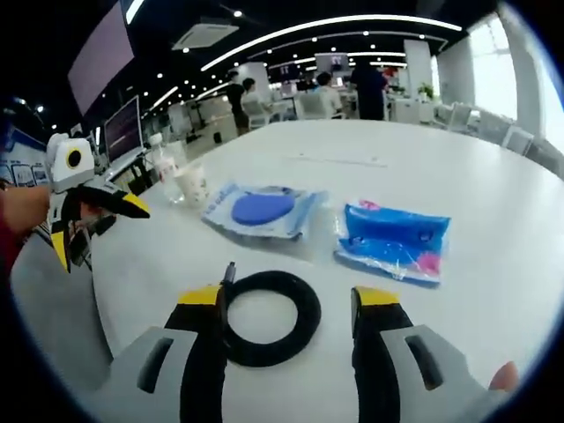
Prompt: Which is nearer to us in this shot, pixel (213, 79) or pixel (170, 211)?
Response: pixel (170, 211)

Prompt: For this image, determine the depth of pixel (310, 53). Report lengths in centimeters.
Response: 415.5

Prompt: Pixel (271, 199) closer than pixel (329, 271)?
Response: no

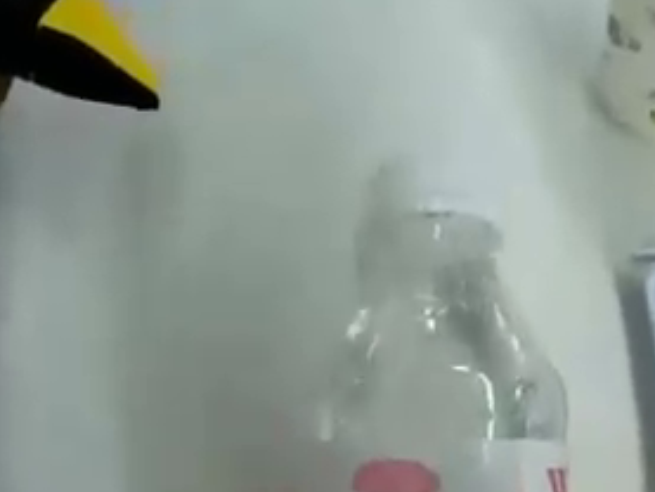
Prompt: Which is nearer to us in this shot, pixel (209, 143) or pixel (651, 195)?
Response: pixel (651, 195)

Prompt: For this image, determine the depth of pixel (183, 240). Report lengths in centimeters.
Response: 17.4

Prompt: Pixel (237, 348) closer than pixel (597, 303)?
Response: no

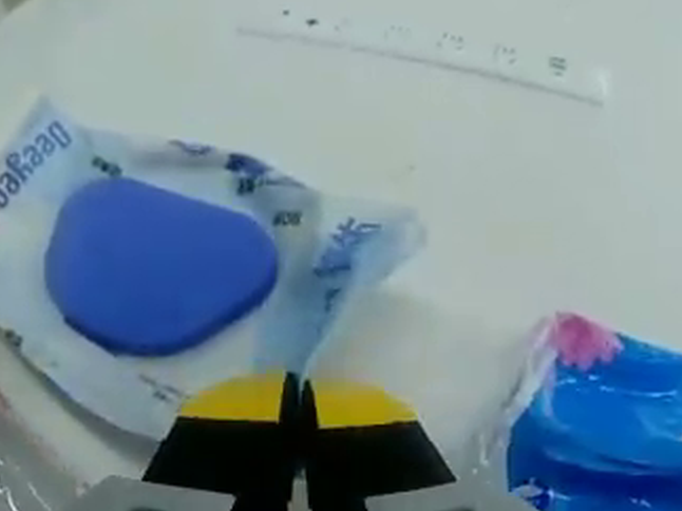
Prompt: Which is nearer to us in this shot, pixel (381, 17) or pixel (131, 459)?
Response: pixel (131, 459)

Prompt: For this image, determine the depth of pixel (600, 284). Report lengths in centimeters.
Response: 18.5

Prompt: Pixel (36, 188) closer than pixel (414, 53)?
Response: yes

